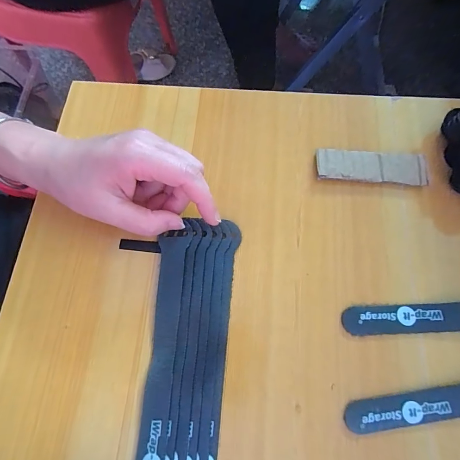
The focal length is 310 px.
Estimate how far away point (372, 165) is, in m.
0.257
